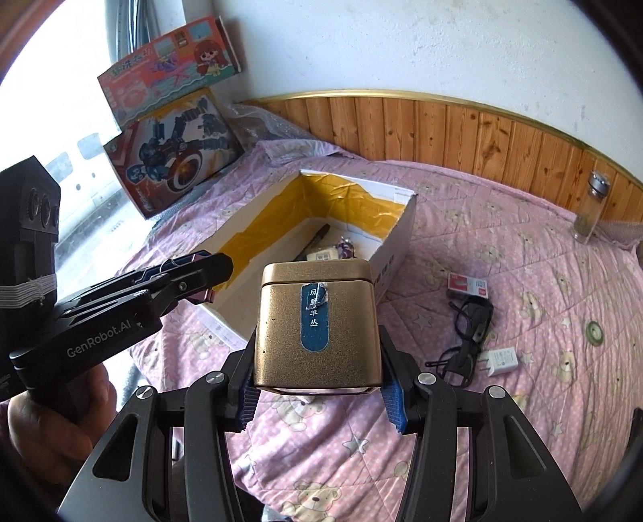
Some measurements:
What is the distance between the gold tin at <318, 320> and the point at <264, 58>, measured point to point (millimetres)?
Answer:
About 963 mm.
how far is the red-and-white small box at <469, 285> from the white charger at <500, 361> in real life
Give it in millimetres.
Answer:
About 131 mm.
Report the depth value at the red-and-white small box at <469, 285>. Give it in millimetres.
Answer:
About 328 mm.
